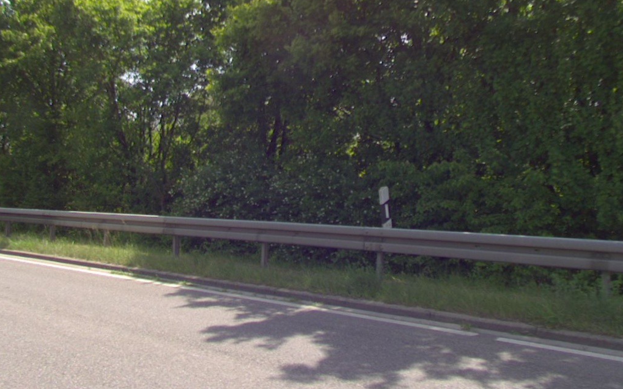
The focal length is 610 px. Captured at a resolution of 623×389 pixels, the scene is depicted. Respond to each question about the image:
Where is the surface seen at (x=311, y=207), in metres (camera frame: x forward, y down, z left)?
(11.20, 0.23, 0.02)

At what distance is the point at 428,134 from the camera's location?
10.5 meters

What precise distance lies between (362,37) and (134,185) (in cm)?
845

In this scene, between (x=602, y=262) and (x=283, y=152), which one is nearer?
(x=602, y=262)

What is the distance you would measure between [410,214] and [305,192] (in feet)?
6.67

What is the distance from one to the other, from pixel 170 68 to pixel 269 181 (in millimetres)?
4289

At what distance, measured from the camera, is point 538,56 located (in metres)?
9.38

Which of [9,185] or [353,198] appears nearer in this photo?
[353,198]

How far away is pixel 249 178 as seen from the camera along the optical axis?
12.8 metres

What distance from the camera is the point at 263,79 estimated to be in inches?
470

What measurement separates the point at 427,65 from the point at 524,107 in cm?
167

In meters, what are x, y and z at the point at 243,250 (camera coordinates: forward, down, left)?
(12.29, 1.10, 1.40)

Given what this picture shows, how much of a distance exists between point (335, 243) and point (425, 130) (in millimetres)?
3112

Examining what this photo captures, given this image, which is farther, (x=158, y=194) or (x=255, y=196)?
(x=158, y=194)

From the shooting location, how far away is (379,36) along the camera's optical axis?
35.9 feet

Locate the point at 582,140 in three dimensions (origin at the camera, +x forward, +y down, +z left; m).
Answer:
(9.86, -0.82, -4.12)

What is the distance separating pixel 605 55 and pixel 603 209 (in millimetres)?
2160

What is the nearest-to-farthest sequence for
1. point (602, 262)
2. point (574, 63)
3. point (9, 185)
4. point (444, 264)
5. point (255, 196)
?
point (602, 262)
point (574, 63)
point (444, 264)
point (255, 196)
point (9, 185)

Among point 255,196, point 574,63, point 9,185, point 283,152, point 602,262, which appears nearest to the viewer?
point 602,262

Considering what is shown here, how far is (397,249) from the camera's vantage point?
804cm

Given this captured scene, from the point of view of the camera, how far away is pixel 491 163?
390 inches

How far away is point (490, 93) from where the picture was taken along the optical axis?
10107 millimetres

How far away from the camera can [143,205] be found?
50.4 feet
